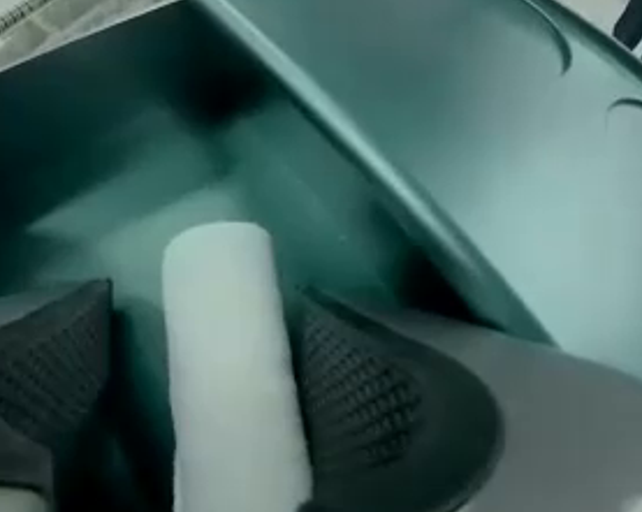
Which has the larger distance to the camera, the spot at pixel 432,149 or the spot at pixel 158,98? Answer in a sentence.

The spot at pixel 158,98 is farther.

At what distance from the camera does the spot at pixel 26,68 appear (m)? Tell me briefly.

0.077 metres from the camera.

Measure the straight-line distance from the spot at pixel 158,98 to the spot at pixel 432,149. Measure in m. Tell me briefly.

Straight line: 0.114 metres.

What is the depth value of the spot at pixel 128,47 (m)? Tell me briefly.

Approximately 0.099 metres.

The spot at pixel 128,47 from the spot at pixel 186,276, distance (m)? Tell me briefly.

About 0.088 metres apart.

